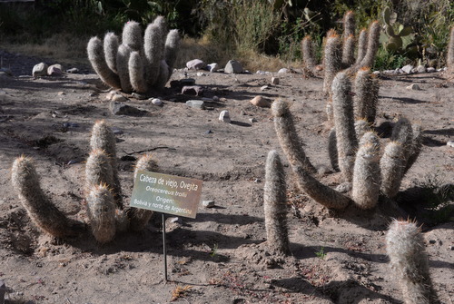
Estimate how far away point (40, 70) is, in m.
9.055
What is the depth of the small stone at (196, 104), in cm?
768.6
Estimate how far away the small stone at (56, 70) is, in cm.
921.9
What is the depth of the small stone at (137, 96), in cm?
784.8
